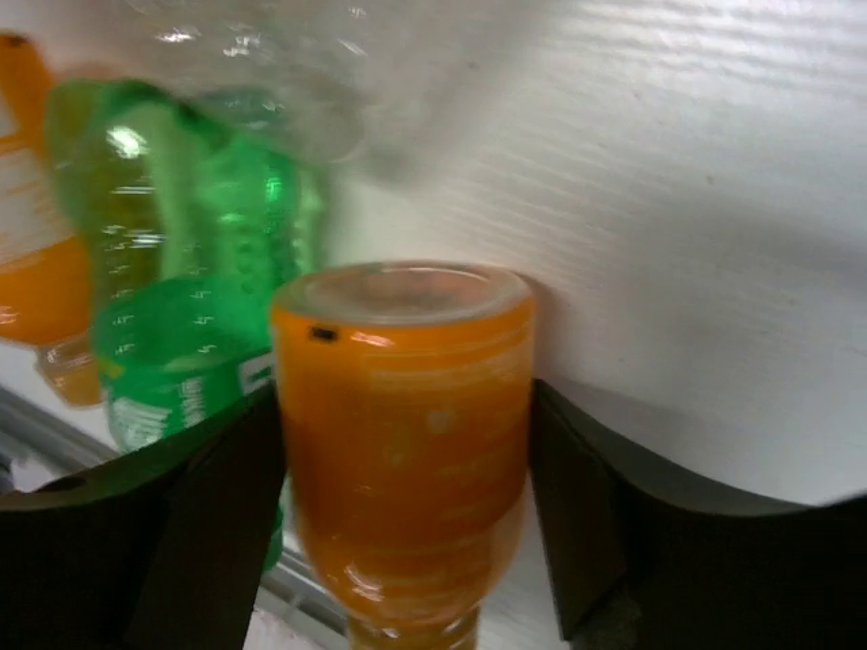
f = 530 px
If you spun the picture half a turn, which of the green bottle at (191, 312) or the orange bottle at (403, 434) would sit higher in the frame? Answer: the orange bottle
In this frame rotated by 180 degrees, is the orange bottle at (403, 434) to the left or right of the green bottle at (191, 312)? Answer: left
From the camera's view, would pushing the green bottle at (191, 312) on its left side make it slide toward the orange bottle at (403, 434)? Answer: yes
